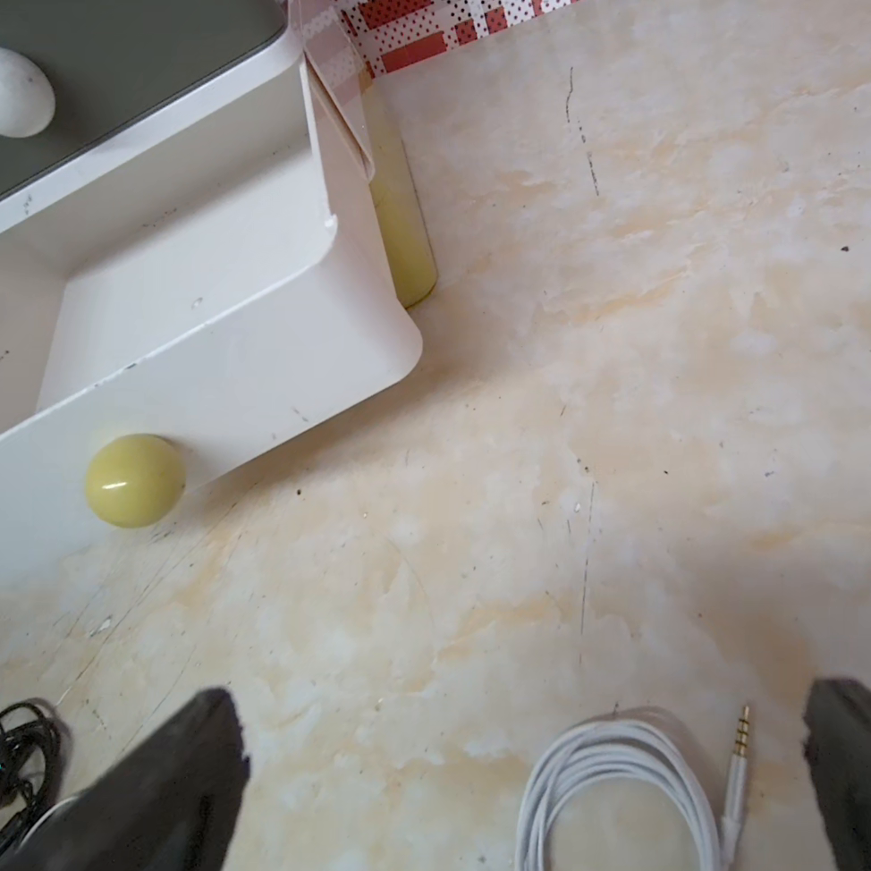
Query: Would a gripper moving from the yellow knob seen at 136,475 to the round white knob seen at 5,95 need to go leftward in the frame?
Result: yes
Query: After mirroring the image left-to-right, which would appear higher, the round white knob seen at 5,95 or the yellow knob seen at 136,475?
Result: the round white knob
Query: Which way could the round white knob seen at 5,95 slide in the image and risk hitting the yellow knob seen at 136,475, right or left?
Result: right
